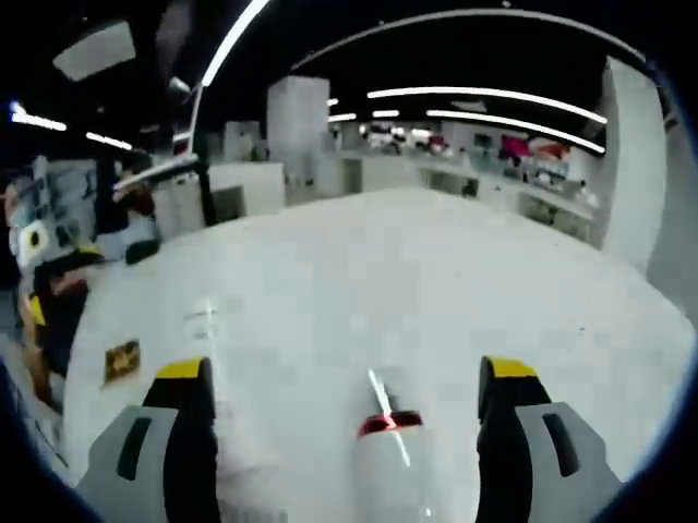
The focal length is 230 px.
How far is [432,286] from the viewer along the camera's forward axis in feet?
0.989

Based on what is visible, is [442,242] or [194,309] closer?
[194,309]

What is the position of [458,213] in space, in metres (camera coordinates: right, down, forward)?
(0.336, -0.145, 0.635)

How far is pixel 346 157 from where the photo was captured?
11.132 feet

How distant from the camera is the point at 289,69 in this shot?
3.323 metres

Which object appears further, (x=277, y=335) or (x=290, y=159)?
(x=290, y=159)

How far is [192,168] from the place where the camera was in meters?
0.597

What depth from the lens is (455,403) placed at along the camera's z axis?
0.486ft

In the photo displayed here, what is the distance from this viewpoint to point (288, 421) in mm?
140

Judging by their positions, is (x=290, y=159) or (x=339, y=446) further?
(x=290, y=159)

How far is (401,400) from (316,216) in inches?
19.11

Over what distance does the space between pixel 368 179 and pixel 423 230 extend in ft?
8.798

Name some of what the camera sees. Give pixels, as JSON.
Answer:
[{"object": "red band", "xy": [405, 420]}]

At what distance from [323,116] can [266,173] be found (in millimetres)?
3252

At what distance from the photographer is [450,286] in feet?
0.984

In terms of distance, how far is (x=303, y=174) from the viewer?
4423 mm

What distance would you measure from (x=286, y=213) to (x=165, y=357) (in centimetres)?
48.6

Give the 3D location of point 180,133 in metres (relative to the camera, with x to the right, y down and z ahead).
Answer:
(-0.521, -0.399, 0.501)
